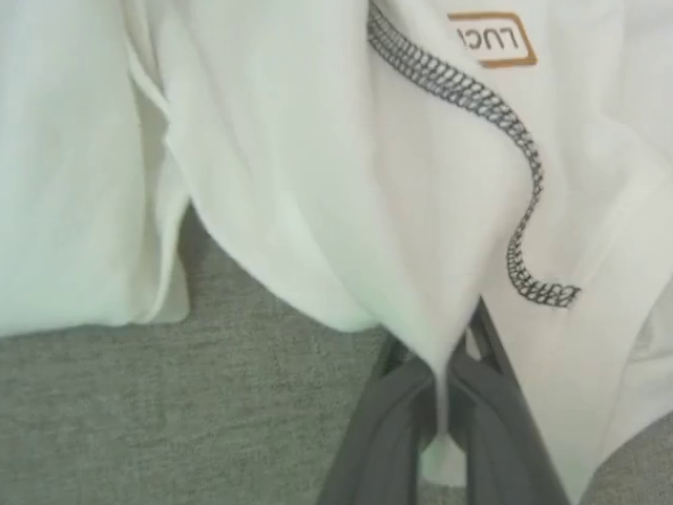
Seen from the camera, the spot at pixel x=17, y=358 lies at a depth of 14 centimeters.
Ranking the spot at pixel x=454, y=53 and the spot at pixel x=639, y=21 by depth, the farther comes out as the spot at pixel x=639, y=21.
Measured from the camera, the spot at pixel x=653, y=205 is 13 centimeters away.
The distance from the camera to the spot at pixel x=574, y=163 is 14 centimeters.
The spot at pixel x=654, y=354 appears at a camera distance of 14 centimeters.
